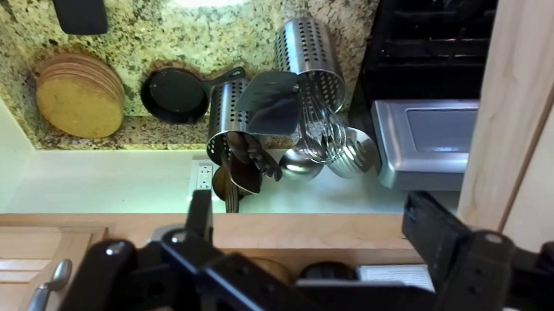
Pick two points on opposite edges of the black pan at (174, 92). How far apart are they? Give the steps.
Physical size ≈ 12.3 cm
Opposite edges: (192, 74), (193, 123)
Size in pixels = √((193 - 192)² + (123 - 74)²) = 49 px
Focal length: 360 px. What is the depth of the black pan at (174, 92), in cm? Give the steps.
Distance from the camera = focal length · physical size / size in pixels = 360 · 12.3 / 49 = 90.4 cm
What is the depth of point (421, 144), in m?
0.653
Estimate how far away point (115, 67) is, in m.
0.822
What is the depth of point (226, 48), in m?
0.775
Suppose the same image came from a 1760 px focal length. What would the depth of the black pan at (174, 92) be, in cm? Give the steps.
Distance from the camera = focal length · physical size / size in pixels = 1760 · 12.3 / 49 = 441.8 cm
